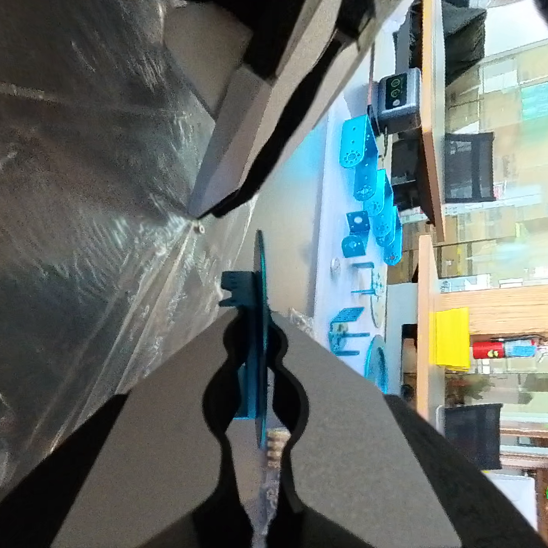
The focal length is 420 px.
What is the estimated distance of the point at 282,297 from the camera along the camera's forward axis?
313 mm

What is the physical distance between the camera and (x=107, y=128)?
6.96 inches

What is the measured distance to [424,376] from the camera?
1.178m

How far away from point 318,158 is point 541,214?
15.093ft

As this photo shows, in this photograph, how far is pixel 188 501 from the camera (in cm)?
6.4

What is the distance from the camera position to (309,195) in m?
0.386

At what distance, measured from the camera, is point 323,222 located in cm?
40.6

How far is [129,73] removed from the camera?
0.194 metres

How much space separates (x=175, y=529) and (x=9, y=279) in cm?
10.2

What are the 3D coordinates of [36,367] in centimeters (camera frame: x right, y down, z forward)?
(-7.7, 3.1, 12.9)

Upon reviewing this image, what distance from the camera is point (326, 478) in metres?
0.070

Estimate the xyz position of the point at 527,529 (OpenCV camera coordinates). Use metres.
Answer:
(0.041, 0.041, 0.061)

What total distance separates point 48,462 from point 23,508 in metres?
0.010

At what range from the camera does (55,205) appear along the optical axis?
14.8 cm

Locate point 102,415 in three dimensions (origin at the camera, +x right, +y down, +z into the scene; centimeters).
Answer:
(-3.7, 3.1, 8.4)
